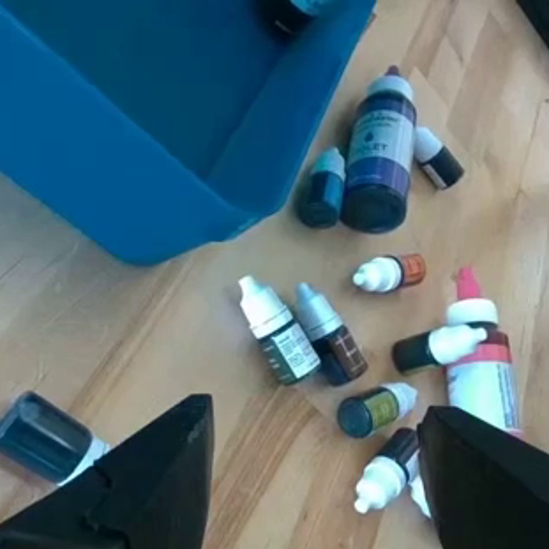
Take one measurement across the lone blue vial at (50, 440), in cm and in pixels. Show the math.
Real span ~ 1.9 cm
Edge pixels: (30, 470), (68, 414)
Span in the image = sqrt((68 - 30)**2 + (470 - 414)**2) = 68 px
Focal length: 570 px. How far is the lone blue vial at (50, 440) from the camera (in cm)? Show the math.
Depth = focal length * real span / span in the image = 570 * 1.9 / 68 = 15.9 cm
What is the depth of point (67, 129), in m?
0.17
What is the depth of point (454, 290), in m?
0.37
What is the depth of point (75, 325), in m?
0.20
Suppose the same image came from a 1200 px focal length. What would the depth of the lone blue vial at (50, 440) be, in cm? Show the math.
Depth = focal length * real span / span in the image = 1200 * 1.9 / 68 = 33.5 cm
